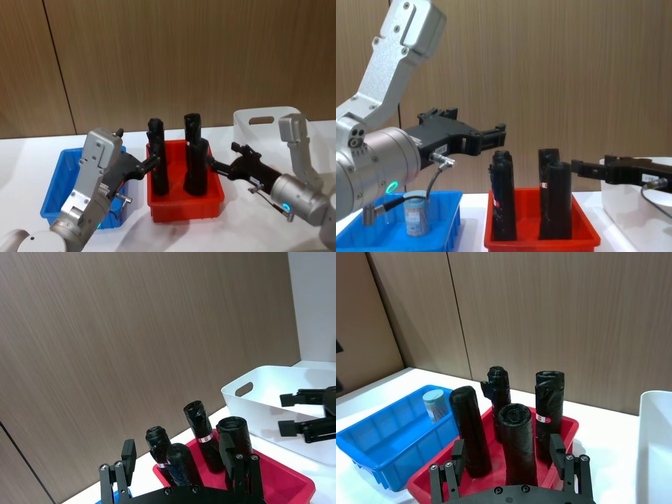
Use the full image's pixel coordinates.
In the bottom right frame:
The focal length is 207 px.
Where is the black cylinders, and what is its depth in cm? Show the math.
Pixel: (517, 444)
Edges: (503, 447), (533, 443)
Apparent size = √((533 - 503)² + (447 - 443)²) = 30 px
True size ≈ 3.7 cm
Distance from the camera = focal length × true size / apparent size = 207 × 3.7 / 30 = 25.5 cm
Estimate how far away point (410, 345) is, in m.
0.854
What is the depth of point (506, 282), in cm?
50.6
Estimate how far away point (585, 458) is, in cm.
13.7
